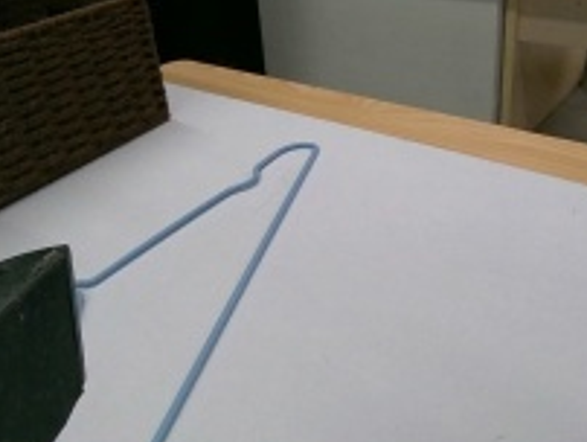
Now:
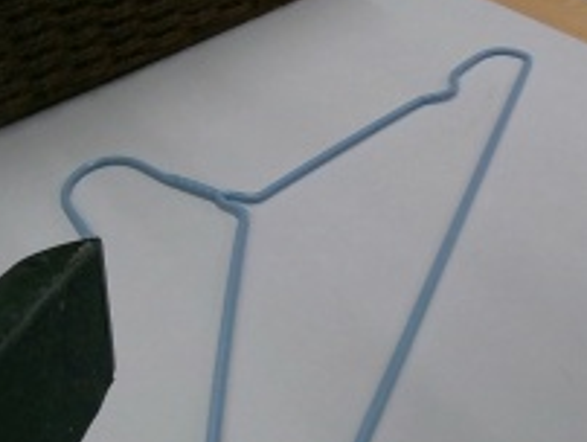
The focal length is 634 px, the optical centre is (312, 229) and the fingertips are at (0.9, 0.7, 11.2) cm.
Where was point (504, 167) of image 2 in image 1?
[290, 227]
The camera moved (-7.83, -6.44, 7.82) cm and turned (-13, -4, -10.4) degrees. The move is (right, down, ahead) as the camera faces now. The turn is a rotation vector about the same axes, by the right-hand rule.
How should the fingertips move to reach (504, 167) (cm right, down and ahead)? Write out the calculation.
Match in image 1: (290, 227)
Lens distortion: small
With the camera's turn undone = (290, 227) rotated by (13, 4, 10.4) degrees = (348, 81)
Disparity in x = 348 - 504 = -156 px
Pixels from centre = 348 - 312 = 36 px
Depth = (focal length * move right - pixels from centre * move ahead) / disparity = (634 * (-7.83) - 36 * 7.82) / (-156) = (-4964.22 - 281.52) / (-156) = -5245.74 / (-156) = 33.6 cm
Right of the camera = (x - centre x) * depth / focal length = (504 - 312) * 33.6 / 634 = 10.2 cm
Down from the camera = (y - centre y) * depth / focal length = (167 - 229) * 33.6 / 634 = -3.3 cm
From the fingertips = (right, down, depth) - fingertips = (10.2, -3.3, 33.6) - (0.9, 0.7, 11.2) = (9.3, -4.0, 22.4) cm
Between the fingers? no
